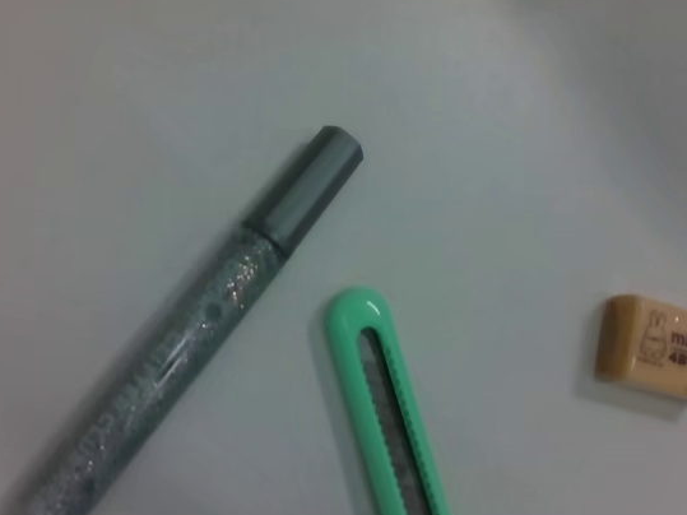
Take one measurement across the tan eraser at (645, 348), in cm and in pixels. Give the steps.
Physical span ≈ 2.4 cm
Endpoints: (638, 388), (655, 300)
Span in pixels = √((655 - 638)² + (388 - 300)²) = 90 px
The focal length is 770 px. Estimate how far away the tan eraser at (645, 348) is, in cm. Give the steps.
Distance = focal length · physical span / span in pixels = 770 · 2.4 / 90 = 20.5 cm
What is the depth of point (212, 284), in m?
0.17
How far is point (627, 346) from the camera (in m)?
0.20
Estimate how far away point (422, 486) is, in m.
0.19
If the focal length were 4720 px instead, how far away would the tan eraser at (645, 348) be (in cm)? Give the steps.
Distance = focal length · physical span / span in pixels = 4720 · 2.4 / 90 = 125.9 cm
